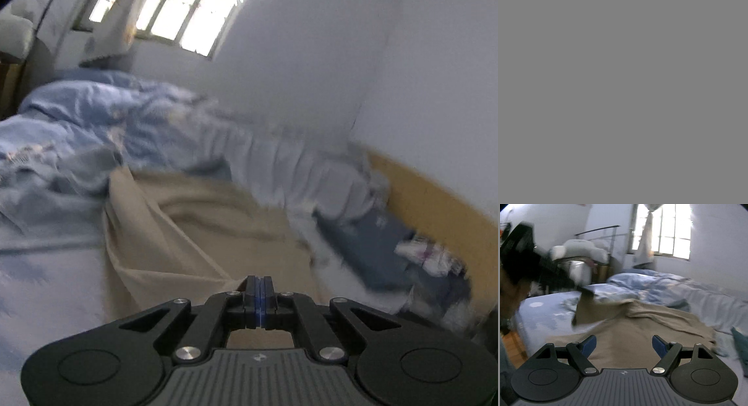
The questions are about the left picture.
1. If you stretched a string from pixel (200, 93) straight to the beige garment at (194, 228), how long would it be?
around 1076 mm
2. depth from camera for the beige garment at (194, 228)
around 485 mm
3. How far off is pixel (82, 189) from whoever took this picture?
around 395 mm
